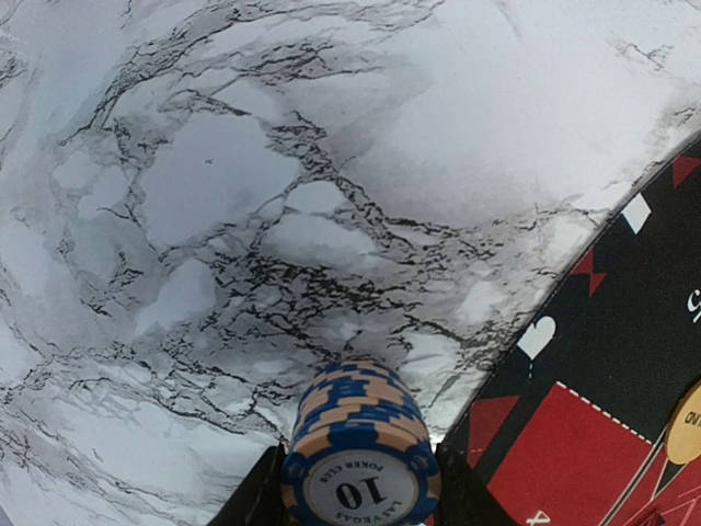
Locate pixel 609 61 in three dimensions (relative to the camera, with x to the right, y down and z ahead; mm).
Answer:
(92, -76, 99)

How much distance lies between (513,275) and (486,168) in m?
0.035

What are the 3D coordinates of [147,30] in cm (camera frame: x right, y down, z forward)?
(-7.8, -9.0, 10.3)

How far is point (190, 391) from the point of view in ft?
0.408

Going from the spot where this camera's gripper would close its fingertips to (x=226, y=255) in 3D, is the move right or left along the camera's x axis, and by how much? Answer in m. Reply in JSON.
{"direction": "left", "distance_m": 0.044}

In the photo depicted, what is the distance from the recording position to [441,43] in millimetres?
102

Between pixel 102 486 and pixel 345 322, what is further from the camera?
pixel 102 486

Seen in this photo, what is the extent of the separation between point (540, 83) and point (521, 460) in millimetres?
138

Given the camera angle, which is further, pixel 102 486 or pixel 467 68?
pixel 102 486

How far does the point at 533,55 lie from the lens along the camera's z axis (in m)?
0.101

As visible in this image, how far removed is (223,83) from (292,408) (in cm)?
11.3

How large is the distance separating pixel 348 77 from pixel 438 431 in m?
0.124

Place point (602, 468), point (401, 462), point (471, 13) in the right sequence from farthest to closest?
point (602, 468) > point (471, 13) > point (401, 462)

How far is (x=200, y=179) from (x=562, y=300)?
127 millimetres

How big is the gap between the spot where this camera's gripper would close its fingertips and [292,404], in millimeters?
39

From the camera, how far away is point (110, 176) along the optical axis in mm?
112

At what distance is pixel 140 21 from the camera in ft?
0.335

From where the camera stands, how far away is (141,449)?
0.131m

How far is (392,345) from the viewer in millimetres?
118

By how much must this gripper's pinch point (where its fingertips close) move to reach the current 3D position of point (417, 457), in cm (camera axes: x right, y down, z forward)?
(1.3, -1.0, -1.7)

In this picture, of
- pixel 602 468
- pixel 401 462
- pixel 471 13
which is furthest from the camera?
pixel 602 468

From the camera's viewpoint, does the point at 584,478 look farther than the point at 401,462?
Yes

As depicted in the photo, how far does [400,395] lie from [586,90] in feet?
0.390

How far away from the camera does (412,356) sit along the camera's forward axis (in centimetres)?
11.9

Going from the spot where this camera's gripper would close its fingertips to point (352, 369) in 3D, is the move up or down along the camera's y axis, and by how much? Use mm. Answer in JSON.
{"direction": "up", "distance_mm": 22}

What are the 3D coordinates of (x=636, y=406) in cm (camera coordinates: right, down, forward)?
(11.6, 5.6, 11.7)

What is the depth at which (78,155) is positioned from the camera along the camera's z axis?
111 millimetres
